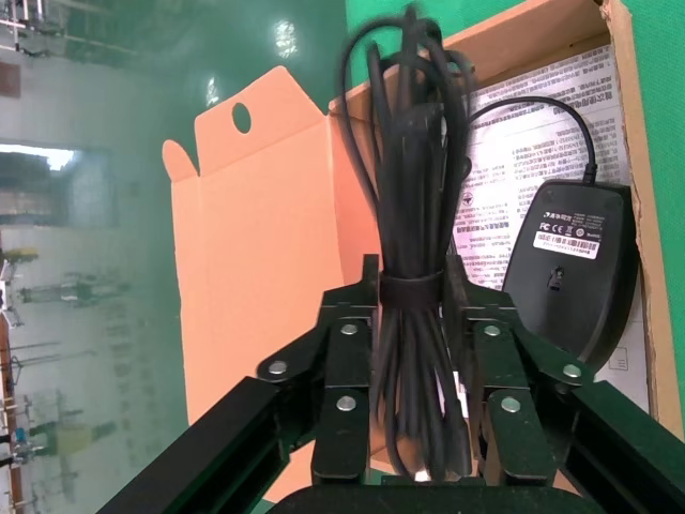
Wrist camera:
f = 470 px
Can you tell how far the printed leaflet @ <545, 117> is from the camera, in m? Approximately 0.241 meters.
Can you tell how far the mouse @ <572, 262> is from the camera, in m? Approximately 0.216 meters.
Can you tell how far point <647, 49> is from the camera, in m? Approximately 0.204 meters.
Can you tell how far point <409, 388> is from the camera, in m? Approximately 0.151 meters.
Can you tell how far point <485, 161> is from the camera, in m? Approximately 0.269 meters.
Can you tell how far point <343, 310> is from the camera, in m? Approximately 0.136 meters.
